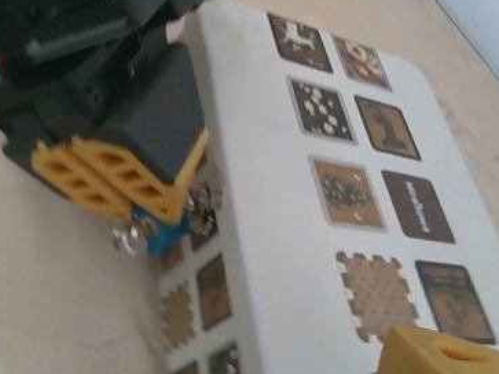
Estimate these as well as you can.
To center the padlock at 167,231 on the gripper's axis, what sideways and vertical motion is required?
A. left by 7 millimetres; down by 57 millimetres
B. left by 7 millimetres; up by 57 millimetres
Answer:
A
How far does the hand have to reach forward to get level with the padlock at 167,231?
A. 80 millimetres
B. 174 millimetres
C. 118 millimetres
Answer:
C
